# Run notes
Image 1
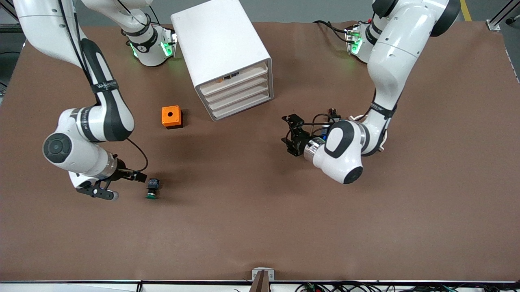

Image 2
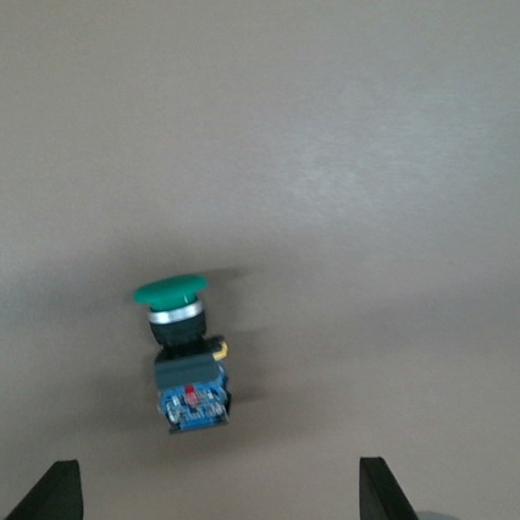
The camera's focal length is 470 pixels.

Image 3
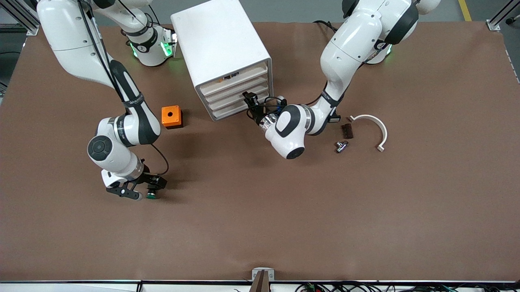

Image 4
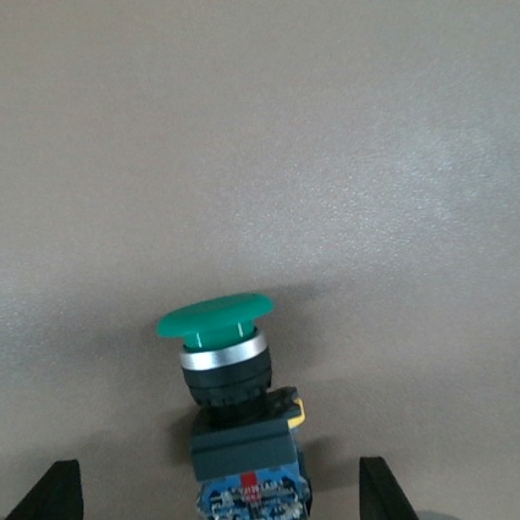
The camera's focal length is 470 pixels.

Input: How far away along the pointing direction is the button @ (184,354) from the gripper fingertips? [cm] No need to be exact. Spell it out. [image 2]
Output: seven centimetres
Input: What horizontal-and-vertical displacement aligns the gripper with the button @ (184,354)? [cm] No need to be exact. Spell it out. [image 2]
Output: two centimetres to the left; two centimetres up
